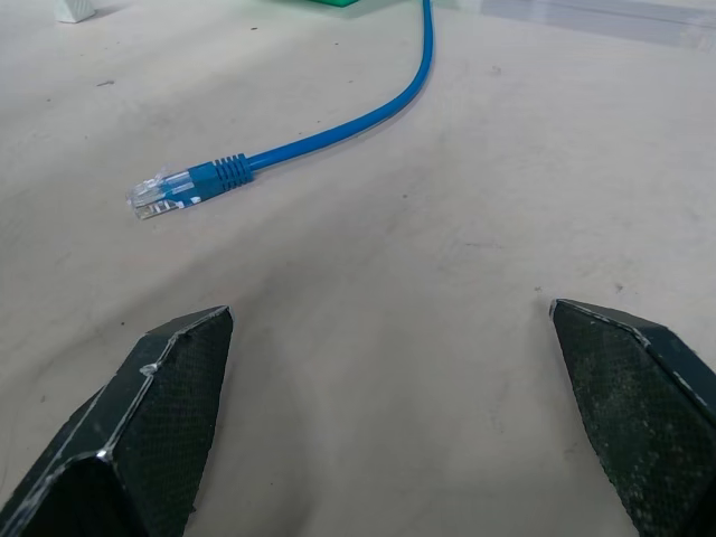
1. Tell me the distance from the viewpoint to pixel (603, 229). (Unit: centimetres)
About 12.3 centimetres.
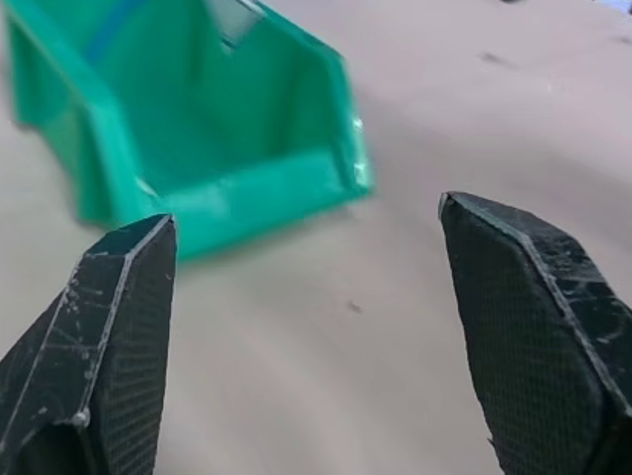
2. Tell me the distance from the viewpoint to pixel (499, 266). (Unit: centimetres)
About 8.3 centimetres.
